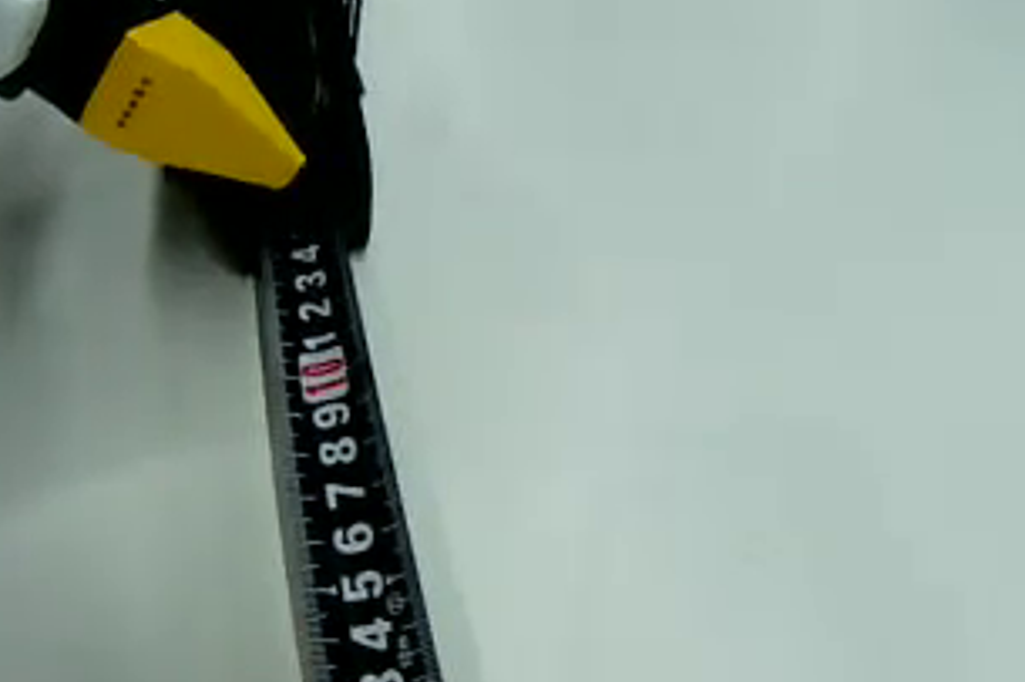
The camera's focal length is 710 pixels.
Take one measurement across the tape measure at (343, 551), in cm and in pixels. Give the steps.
Physical size ≈ 2.3 cm
Edge pixels: (291, 564), (409, 537)
Apparent size = √((409 - 291)² + (564 - 537)²) = 121 px
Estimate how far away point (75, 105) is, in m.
0.127
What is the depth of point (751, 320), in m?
0.176
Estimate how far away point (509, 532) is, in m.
0.152
